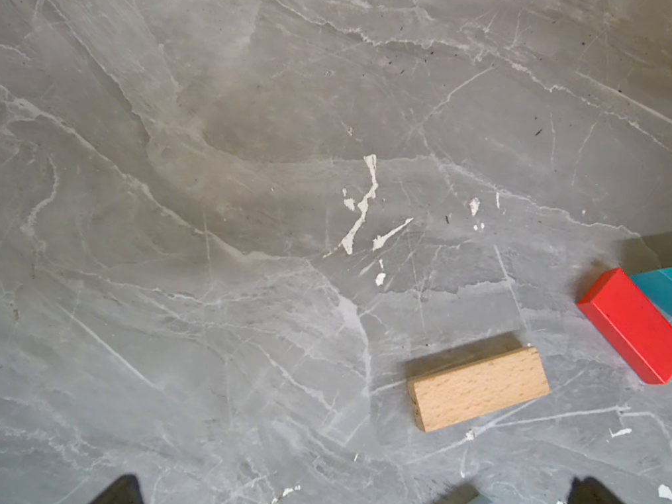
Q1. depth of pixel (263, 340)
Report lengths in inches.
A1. around 9.5 inches

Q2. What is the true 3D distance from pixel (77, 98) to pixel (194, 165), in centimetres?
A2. around 7.5 centimetres

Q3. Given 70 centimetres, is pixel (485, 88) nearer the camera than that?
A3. yes

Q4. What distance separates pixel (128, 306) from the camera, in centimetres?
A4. around 23.6 centimetres

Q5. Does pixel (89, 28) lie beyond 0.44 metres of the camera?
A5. no

